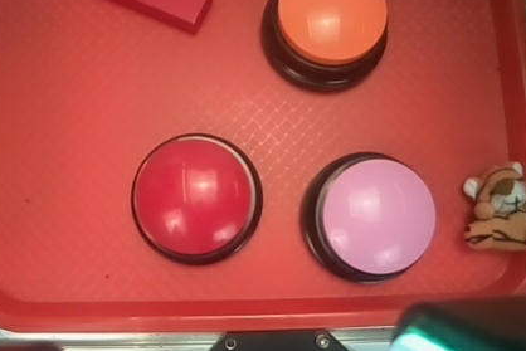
A gripper closing on the pink button at x=373, y=217 needs an opening of about 7.5 cm.
